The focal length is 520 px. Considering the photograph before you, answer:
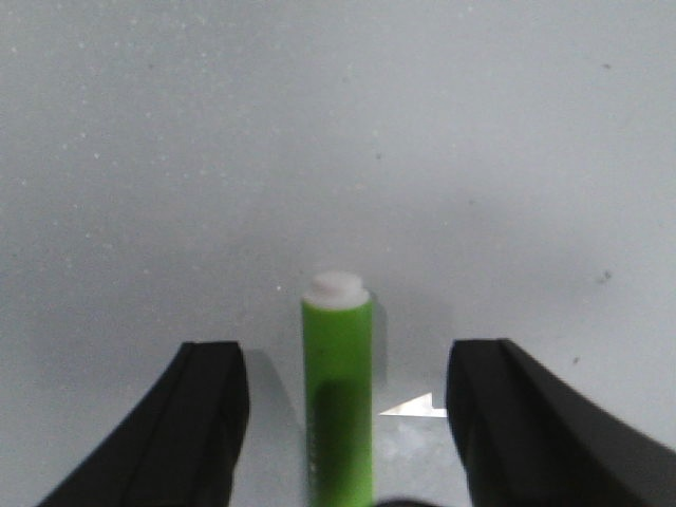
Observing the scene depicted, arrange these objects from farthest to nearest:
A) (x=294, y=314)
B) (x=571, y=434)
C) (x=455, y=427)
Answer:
(x=294, y=314), (x=455, y=427), (x=571, y=434)

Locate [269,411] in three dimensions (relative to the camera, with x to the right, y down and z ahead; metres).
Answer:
(-0.016, 0.042, 0.129)

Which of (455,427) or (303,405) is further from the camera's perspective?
(303,405)

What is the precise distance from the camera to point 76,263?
12.2 centimetres

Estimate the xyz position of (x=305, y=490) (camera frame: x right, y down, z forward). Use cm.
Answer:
(-0.7, 6.3, 13.3)

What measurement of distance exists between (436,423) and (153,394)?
0.071 m

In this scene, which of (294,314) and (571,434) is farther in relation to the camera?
(294,314)

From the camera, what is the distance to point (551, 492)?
0.240 feet

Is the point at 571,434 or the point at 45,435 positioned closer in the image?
the point at 571,434

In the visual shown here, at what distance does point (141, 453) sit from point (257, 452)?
0.056 m

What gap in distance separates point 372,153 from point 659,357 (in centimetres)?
8.7

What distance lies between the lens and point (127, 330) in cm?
12.5

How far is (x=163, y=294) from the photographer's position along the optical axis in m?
0.124

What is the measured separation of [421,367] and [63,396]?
0.287 feet

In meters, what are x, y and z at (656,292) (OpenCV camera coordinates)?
(0.078, 0.012, 0.127)

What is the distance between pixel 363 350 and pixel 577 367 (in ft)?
0.179

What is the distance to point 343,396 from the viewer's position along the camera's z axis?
11.9 cm

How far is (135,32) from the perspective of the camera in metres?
0.115

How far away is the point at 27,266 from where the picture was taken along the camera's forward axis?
12.2cm

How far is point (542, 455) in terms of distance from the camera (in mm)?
80

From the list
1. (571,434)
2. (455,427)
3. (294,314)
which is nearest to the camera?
(571,434)

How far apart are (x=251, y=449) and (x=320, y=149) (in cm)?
7.6

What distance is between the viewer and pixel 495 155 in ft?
0.398
